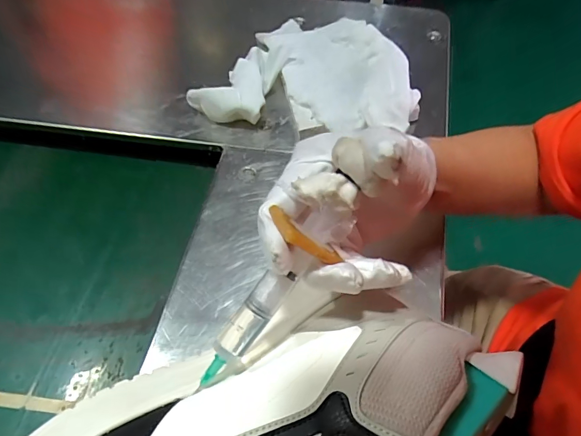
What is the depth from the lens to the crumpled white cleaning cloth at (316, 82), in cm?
45.0
